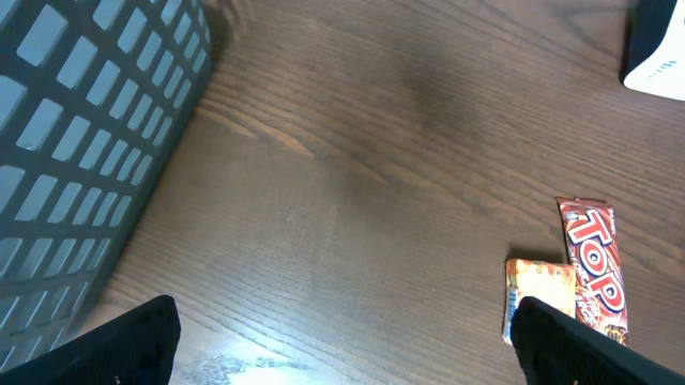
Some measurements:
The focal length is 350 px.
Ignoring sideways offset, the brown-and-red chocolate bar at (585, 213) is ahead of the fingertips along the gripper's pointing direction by 22.6cm.
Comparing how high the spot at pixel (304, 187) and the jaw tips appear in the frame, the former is higher.
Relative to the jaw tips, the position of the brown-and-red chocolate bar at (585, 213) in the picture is higher.
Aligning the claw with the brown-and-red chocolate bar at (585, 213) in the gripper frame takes 23.7cm right and 9.5cm down.
